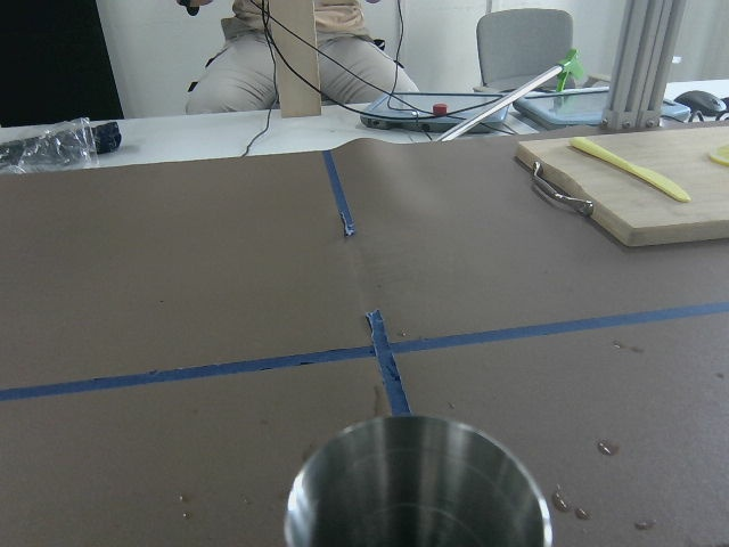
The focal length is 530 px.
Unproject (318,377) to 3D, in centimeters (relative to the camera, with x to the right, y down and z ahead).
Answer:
(-2.7, 5.8, 30.1)

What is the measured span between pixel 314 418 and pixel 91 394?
0.421ft

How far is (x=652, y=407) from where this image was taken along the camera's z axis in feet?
0.895

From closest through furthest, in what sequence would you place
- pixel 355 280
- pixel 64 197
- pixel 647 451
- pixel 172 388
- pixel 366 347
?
pixel 647 451 < pixel 172 388 < pixel 366 347 < pixel 355 280 < pixel 64 197

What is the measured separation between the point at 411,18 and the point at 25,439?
8.262 ft

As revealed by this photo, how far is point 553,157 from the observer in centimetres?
55.5

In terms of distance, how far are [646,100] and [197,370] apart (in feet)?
2.081

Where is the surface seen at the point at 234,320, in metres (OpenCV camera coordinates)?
(-0.087, 0.029, 0.352)

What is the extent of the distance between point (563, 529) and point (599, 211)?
0.307 metres

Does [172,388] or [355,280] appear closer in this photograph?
[172,388]

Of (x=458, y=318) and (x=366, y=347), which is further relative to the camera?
(x=458, y=318)

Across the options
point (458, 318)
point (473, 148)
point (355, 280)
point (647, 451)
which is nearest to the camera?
point (647, 451)

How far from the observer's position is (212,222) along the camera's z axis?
0.487 metres

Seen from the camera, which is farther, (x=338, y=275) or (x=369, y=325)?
(x=338, y=275)

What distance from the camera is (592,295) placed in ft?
1.191

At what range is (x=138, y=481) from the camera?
0.800 ft

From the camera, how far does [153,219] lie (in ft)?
1.627

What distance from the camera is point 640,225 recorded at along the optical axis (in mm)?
414

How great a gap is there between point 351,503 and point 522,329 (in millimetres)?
230

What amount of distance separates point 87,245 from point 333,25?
128.1 centimetres

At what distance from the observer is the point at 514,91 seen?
1.094 metres

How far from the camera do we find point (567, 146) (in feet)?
1.914

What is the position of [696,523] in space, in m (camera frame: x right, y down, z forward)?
(0.137, 0.102, 0.217)
